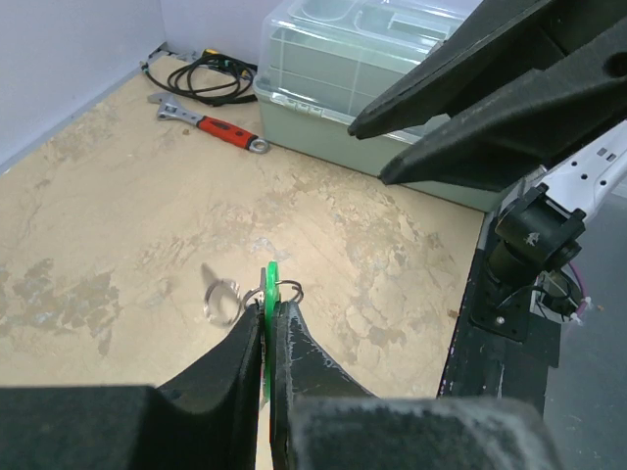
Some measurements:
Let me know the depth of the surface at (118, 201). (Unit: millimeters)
620
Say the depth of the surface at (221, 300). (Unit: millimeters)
535
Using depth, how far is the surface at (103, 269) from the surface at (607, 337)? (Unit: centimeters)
66
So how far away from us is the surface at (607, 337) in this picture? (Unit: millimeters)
548
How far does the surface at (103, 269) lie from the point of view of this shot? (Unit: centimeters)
55
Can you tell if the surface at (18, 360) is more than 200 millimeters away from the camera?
Yes
